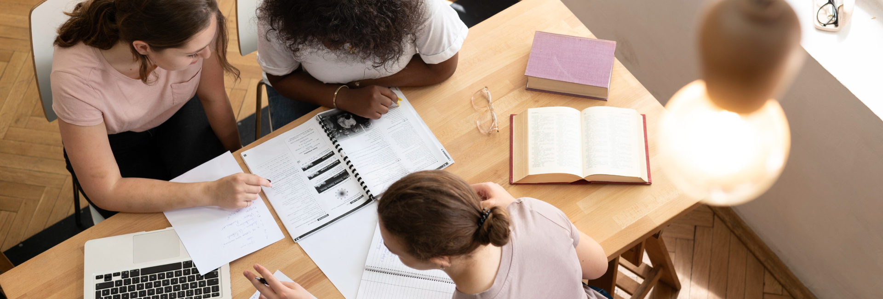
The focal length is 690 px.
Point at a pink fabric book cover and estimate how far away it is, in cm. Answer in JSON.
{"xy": [571, 59], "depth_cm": 171.3}
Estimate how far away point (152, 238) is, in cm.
152.7
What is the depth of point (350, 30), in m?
1.436
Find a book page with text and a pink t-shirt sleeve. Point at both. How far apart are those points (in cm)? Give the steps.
Book page with text: at (306, 179), depth: about 162.6 cm
Pink t-shirt sleeve: at (74, 100), depth: about 154.0 cm
Offset across the image: about 52.9 cm
Depth offset = 162.6 - 154.0 = 8.6 cm
Total distance = sqrt(offset across the image^2 + depth offset^2) = sqrt(52.9^2 + 8.6^2) = 53.6 cm
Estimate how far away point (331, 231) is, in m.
1.548
